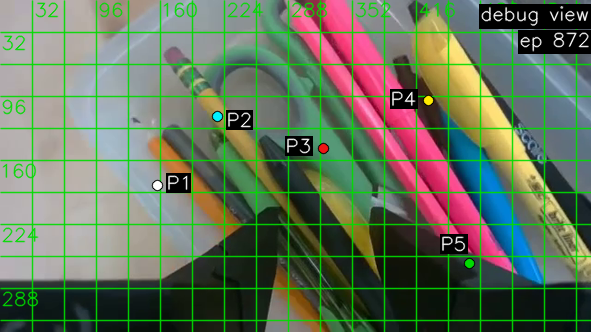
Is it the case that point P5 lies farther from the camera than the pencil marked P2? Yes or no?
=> no
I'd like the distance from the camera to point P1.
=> 12.7 cm
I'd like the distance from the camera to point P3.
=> 11.1 cm
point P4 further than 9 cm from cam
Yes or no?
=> yes
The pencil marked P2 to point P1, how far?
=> 4.4 cm
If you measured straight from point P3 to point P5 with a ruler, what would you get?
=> 6.1 cm
